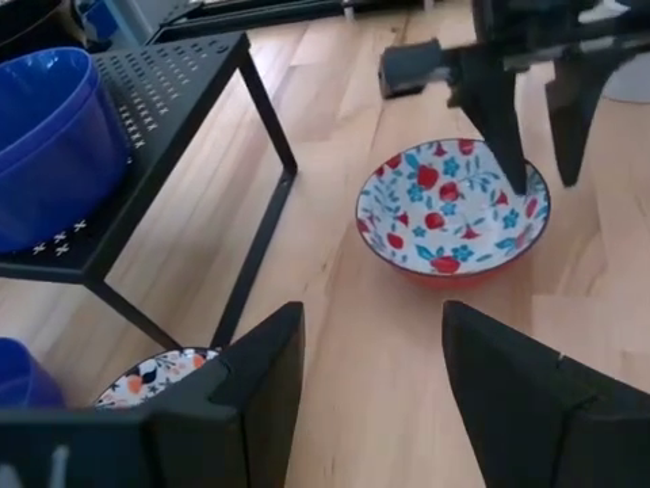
What distance is pixel (343, 378) from the camera at? (in mm) No need to be exact. Return JSON.
Answer: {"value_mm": 283}
Need depth of pixel (363, 212) from the camera. (in mm) No need to be exact. Return JSON.
Answer: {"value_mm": 301}
Camera distance of pixel (601, 228)? (in mm) No need to be exact. Return JSON.
Answer: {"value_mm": 300}
Which has the lower depth value, pixel (320, 460) or pixel (187, 246)? Return JSON.
Answer: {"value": "pixel (320, 460)"}
Quick one: depth of pixel (176, 72)? (in mm) No need to be exact. Return JSON.
Answer: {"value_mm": 314}
